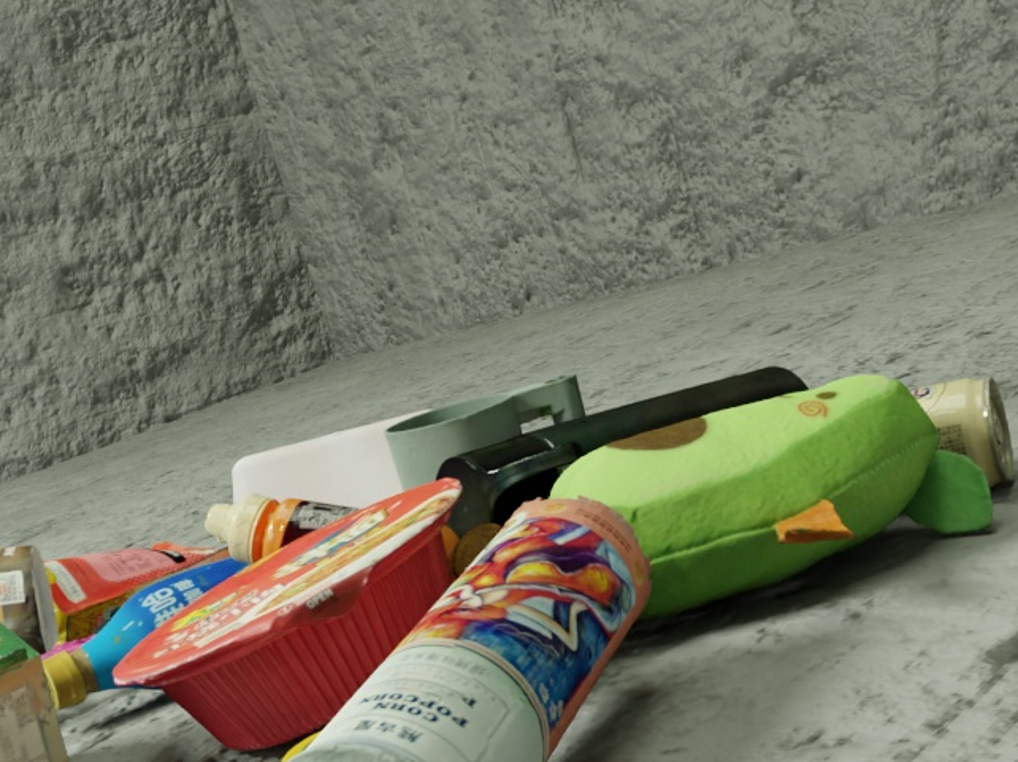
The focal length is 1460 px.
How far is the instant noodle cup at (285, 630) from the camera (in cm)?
71.2
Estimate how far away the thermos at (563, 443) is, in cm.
85.8
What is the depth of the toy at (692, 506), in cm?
70.2
